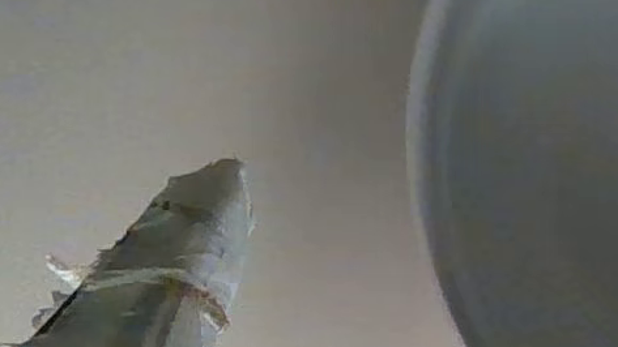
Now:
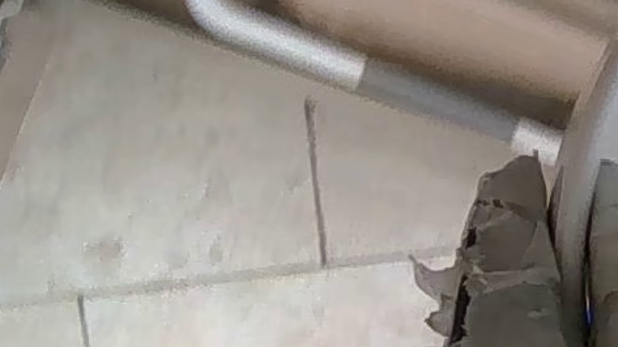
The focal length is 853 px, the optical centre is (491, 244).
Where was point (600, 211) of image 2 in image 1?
moved
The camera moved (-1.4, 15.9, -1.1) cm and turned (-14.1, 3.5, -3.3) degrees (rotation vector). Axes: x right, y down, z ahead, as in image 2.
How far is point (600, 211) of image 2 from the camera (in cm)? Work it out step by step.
In image 1: it moved, so can't triangulate
Depth ≈ 10.1 cm
